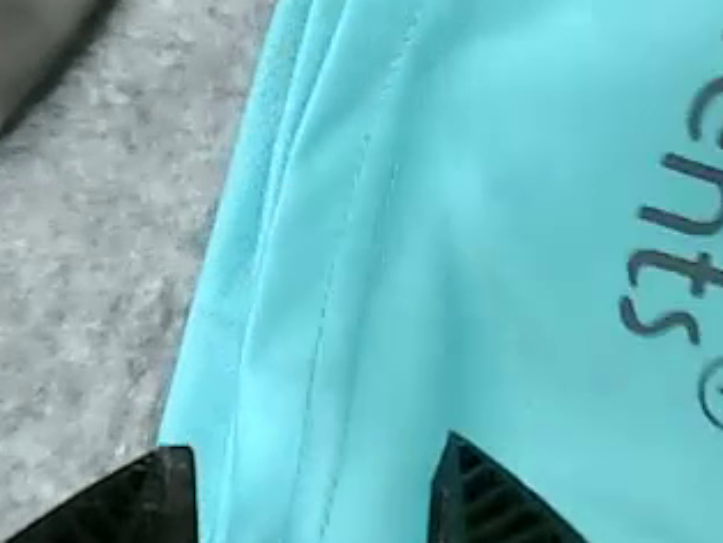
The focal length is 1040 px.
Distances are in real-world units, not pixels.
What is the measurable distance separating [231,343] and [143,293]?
17 millimetres

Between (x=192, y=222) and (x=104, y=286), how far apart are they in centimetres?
1.8

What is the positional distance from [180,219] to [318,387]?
0.035m

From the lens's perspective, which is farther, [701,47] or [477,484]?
[701,47]

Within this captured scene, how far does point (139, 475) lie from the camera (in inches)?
4.77

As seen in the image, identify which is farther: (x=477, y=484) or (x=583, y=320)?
(x=583, y=320)

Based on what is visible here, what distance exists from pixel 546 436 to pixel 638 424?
0.55 inches

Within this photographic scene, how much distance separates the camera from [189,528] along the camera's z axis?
11.8 centimetres

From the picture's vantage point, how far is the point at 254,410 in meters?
0.153

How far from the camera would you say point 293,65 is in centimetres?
15.4

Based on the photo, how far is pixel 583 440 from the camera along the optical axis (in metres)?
0.167

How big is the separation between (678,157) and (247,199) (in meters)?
0.064

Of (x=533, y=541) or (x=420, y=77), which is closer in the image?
(x=533, y=541)

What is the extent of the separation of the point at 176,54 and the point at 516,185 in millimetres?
55

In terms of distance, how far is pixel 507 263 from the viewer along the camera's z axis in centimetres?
16.2

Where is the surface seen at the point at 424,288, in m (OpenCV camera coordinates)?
(0.009, 0.003, 0.159)

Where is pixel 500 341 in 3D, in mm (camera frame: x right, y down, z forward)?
(21, 11, 164)

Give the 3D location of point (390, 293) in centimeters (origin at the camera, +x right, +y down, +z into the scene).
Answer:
(0.4, 0.3, 15.7)

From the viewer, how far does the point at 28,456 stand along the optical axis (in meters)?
0.167

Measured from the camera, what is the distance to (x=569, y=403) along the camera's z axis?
0.546 ft

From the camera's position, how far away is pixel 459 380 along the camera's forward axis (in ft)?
0.528
